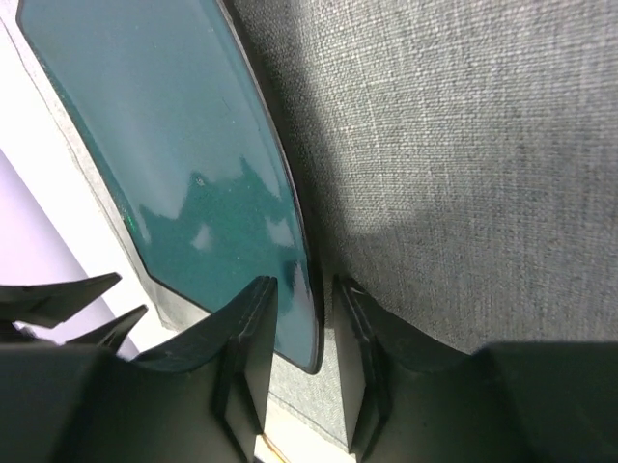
Of the spot at (243, 258) and the spot at (97, 261), the one nearer the lens is the spot at (243, 258).
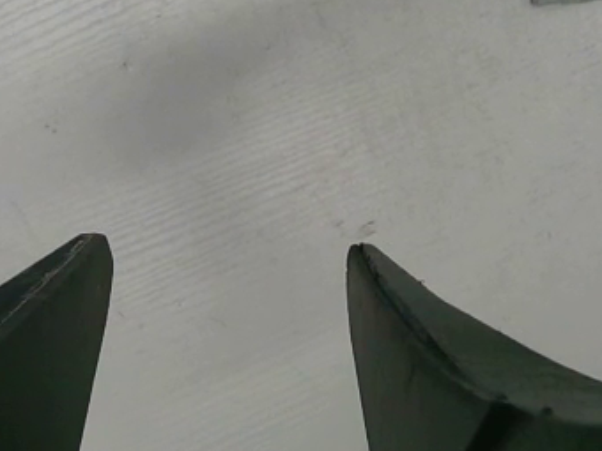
Of the spot at (466, 213) and the spot at (0, 412), the one nearer the lens is the spot at (0, 412).
